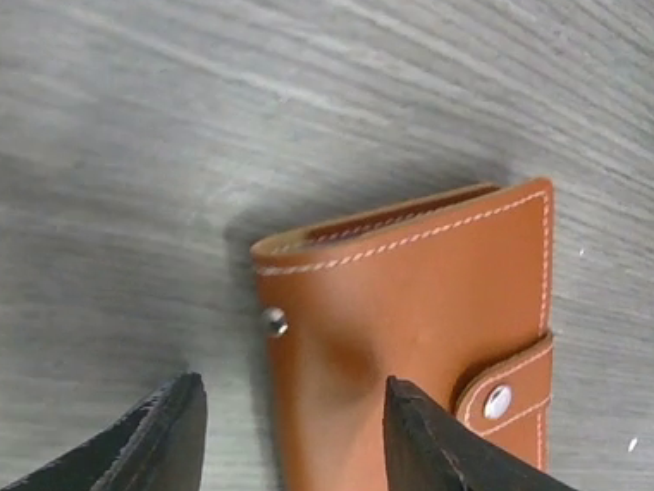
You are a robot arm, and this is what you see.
- Along the viewing direction, how far away is the card holder at pixel column 417, row 360?
[A] 15.8 centimeters [B] 26.2 centimeters
- A
- camera to point column 505, row 219 distance pls
[A] 16.2 centimeters [B] 5.4 centimeters [C] 9.4 centimeters
- A
- Tell me how far into the scene point column 646, row 436 sits, measured from the camera.
[A] 41.8 centimeters [B] 25.7 centimeters [C] 9.7 centimeters [D] 15.8 centimeters
- B
- What's the depth to point column 49, row 412?
[A] 13.4 centimeters [B] 22.6 centimeters
- A
- Distance from camera to point column 487, row 412: does it exceed 7 centimeters?
[A] No [B] Yes
- B
- If I'm looking through this camera, how far away is point column 116, row 54?
[A] 3.9 centimeters [B] 12.5 centimeters [C] 7.0 centimeters [D] 22.4 centimeters
- B
